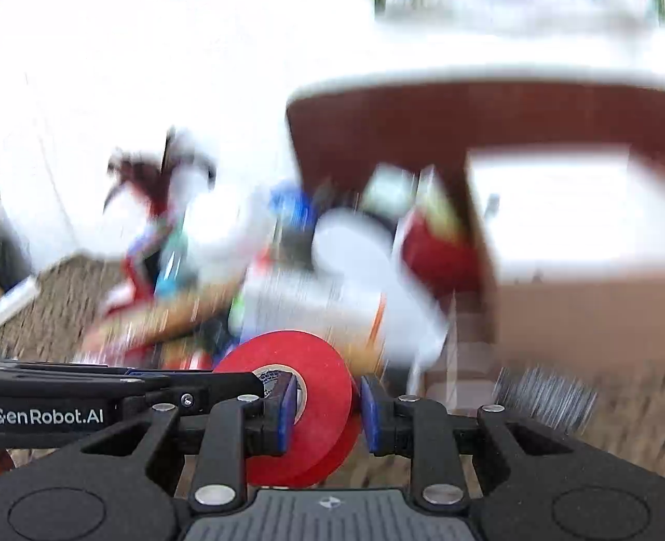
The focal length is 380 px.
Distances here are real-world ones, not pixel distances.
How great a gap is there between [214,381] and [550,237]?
21.36 inches

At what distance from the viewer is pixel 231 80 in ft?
1.93

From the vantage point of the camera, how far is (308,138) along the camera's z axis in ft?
1.95

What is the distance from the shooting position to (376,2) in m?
0.45

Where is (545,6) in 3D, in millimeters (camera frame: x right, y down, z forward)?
(294, -371, 386)

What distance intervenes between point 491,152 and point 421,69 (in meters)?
0.16

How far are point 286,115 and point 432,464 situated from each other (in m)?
0.60

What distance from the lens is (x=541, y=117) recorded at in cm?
47.4

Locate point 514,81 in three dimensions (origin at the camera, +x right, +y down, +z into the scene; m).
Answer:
(0.256, -0.271, 0.462)

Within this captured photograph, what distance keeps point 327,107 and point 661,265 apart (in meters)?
0.49

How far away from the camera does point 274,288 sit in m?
0.32

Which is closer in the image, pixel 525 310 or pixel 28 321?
pixel 525 310

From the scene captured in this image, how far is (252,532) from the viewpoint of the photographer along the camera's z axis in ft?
0.15

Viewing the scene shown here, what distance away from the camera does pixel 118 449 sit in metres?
0.07

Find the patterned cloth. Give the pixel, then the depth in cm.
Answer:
[631,420], 23.8 cm

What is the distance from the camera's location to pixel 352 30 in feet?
1.66

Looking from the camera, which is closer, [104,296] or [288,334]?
[288,334]
